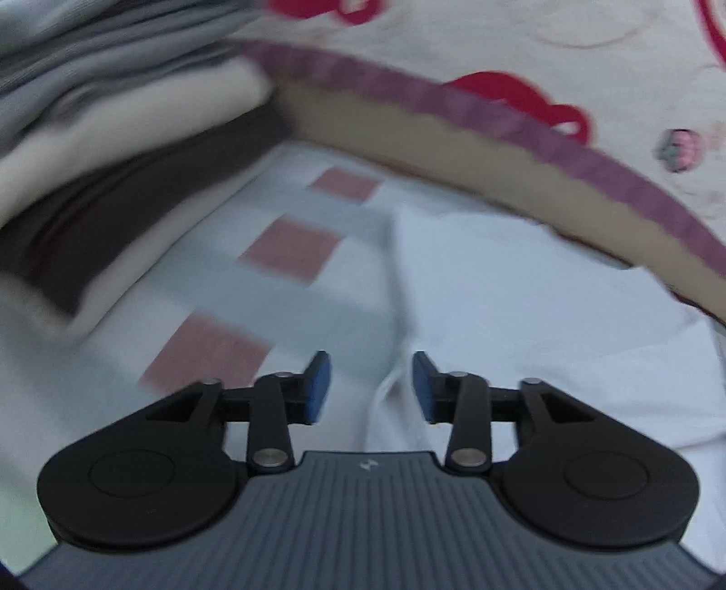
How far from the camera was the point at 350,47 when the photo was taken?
346 mm

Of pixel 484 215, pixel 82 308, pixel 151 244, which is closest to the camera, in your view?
pixel 82 308

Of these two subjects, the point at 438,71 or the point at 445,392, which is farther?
the point at 438,71

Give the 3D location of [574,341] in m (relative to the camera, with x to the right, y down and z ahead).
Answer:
(0.193, 0.049, 0.271)

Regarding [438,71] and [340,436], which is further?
[438,71]

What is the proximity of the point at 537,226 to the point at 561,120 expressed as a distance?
142mm

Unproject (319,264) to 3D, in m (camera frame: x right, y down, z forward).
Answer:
(-0.042, -0.021, 0.290)

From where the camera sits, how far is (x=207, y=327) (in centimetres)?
22.5

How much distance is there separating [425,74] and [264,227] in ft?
0.847

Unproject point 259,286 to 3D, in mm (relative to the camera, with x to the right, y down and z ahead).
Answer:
(-87, -2, 261)

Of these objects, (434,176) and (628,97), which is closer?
(628,97)

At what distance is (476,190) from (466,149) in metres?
0.058

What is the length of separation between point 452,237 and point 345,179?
14.8cm

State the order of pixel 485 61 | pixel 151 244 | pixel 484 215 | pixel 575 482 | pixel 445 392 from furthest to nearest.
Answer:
pixel 484 215
pixel 485 61
pixel 151 244
pixel 445 392
pixel 575 482

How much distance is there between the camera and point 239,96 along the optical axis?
0.807ft

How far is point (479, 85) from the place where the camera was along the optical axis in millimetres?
323

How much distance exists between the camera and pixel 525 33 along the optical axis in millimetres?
260

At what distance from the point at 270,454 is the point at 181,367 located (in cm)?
17.4

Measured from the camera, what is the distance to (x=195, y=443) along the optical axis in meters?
0.061

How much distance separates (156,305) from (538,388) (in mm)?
254

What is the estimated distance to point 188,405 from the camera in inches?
3.28

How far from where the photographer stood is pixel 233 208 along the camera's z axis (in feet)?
1.047

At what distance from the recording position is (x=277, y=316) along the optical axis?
0.244m
